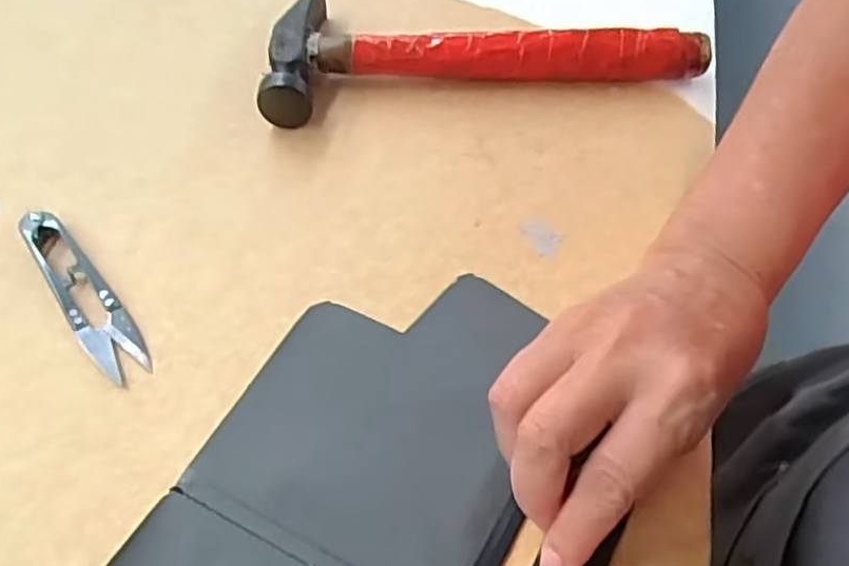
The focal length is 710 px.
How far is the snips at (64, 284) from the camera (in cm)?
32.3
